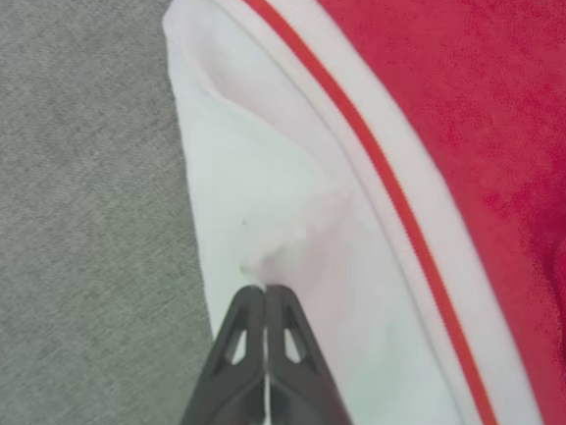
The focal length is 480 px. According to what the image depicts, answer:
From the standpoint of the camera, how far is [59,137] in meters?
0.162

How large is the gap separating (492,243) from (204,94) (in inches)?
3.51

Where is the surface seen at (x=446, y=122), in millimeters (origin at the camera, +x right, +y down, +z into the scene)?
(45, -25, 133)

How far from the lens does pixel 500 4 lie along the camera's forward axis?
0.134 m

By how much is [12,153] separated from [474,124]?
0.150 m

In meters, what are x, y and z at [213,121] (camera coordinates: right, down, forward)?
(-0.020, -0.026, 0.137)

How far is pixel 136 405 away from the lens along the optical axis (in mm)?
154

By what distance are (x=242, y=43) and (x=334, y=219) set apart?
0.183ft

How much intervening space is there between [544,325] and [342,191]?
64 millimetres

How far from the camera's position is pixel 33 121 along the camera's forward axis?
0.539 ft

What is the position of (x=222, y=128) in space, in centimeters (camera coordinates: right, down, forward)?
(-1.7, -2.4, 13.6)

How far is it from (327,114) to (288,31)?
2.5 cm

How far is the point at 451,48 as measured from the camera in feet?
0.439

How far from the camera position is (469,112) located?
0.133 m

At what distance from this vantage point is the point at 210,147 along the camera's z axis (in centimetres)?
13.8

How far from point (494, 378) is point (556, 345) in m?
0.018

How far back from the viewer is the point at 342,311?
0.441 feet

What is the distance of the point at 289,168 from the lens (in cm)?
13.4
